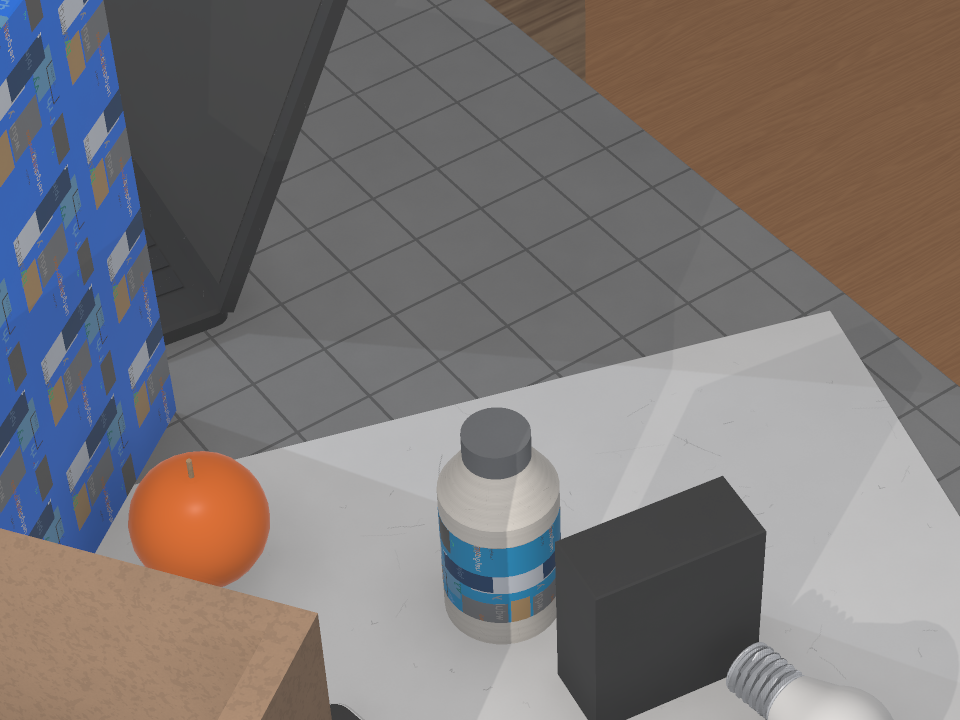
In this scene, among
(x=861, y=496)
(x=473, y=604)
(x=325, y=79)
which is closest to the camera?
(x=473, y=604)

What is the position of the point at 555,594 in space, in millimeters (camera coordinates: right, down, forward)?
(34, 104, 1061)

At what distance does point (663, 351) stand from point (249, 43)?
0.257 meters

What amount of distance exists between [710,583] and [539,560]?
3.18 inches

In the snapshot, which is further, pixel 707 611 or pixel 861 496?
pixel 861 496

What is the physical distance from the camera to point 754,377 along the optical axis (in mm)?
1178

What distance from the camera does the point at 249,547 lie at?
3.495 ft

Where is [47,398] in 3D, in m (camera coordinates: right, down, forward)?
(-0.186, 0.017, 1.026)

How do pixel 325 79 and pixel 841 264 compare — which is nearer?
pixel 325 79

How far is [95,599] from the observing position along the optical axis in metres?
0.811

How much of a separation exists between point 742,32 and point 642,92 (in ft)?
0.487

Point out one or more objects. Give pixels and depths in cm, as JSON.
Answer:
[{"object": "box", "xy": [658, 600], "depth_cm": 98.4}]

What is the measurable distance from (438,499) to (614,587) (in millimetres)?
98

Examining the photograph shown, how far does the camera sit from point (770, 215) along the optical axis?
232.2cm

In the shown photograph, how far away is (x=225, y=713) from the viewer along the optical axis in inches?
30.11

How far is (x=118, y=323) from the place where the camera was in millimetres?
1085

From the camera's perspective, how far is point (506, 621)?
3.449ft

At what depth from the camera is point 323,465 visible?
1145 millimetres
